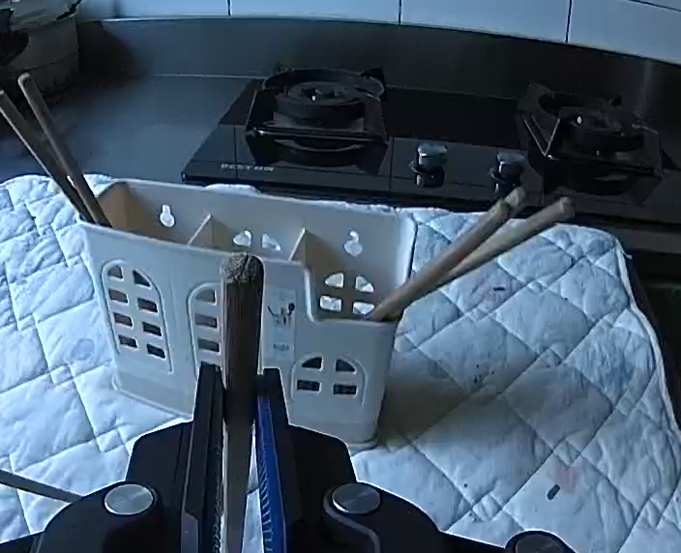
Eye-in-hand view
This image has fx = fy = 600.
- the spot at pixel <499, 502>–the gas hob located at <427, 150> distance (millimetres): 514
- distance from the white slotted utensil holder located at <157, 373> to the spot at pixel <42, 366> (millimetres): 111
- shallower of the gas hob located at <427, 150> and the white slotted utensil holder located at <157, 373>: white slotted utensil holder
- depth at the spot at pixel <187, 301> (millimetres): 330
